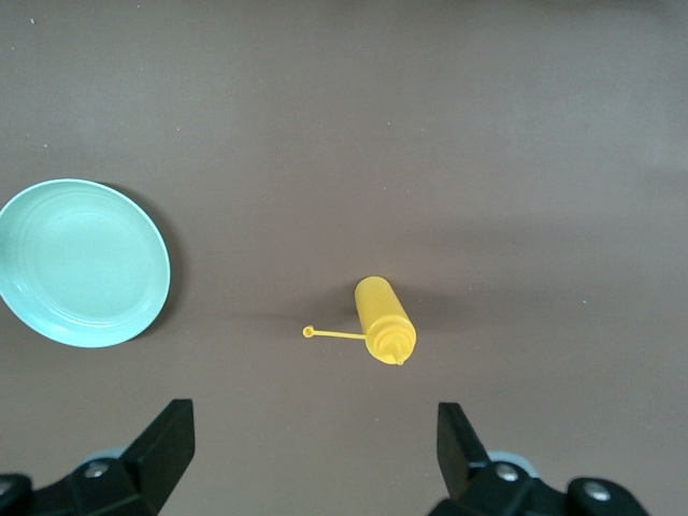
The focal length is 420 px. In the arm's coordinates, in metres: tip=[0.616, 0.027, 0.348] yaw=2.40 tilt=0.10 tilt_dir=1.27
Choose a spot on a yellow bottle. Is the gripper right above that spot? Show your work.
Yellow bottle: at (388, 335)
Spot straight below the gripper: (322, 250)
Gap right in the image ≈ 0.059 m
Gap up in the image ≈ -0.052 m
Image right, in the arm's axes = (cos(yaw), sin(yaw)) = (cos(2.40), sin(2.40)) = (-0.737, 0.675)
Image up, in the arm's axes = (-sin(yaw), cos(yaw)) = (-0.675, -0.737)
Move = gap right × image right + gap up × image up = 0.059 × (-0.737, 0.675) + (-0.052) × (-0.675, -0.737) = (-0.008, 0.078) m
Target = tip + move = (0.616, 0.027) + (-0.008, 0.078) = (0.608, 0.105) m
Distance to move = √((-0.008)² + 0.078²) = 0.078 m
Lined up (within 0.02 m)? 0.078 ≥ 0.02, so no
